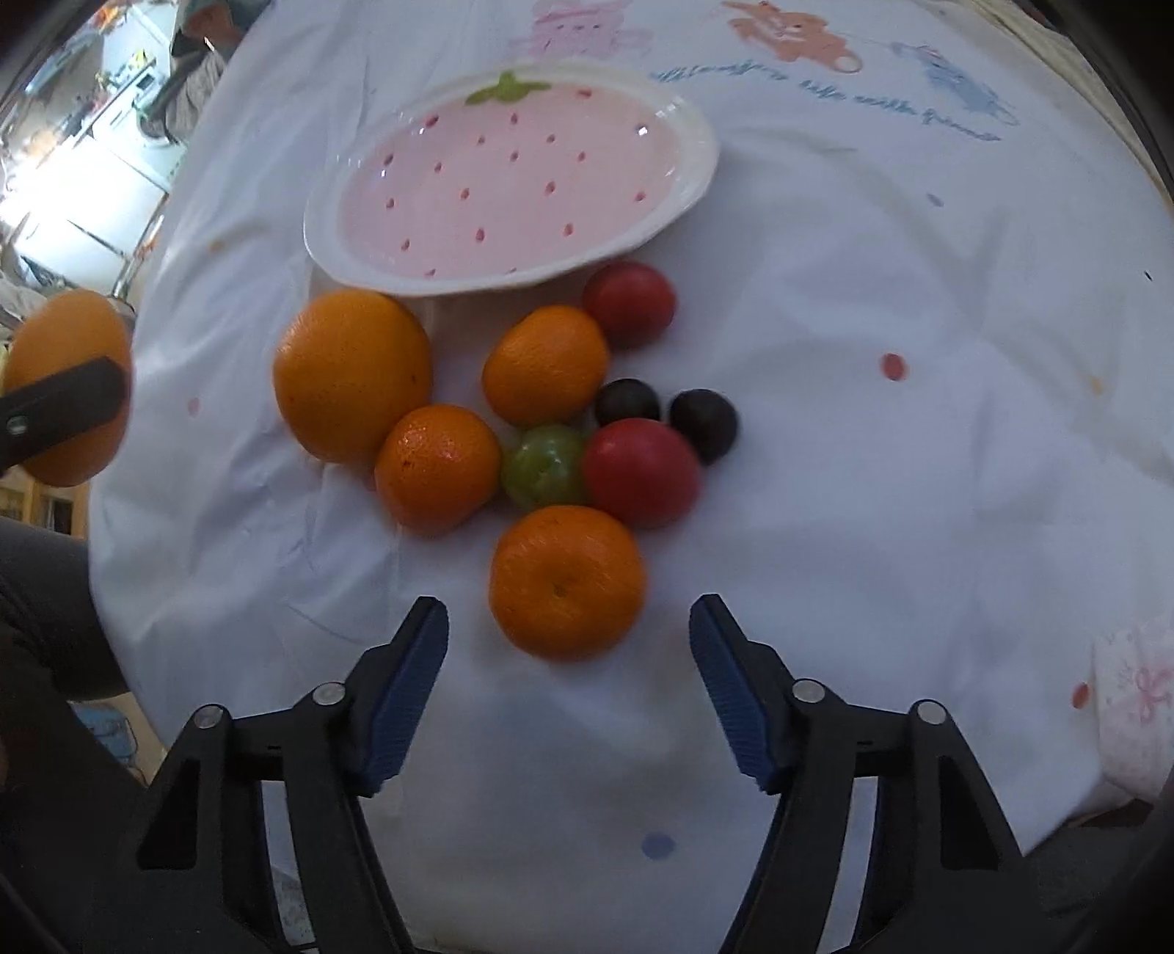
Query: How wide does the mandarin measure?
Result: 4.1 cm
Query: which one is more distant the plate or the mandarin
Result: The plate
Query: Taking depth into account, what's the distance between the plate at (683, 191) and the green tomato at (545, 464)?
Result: 12.5 cm
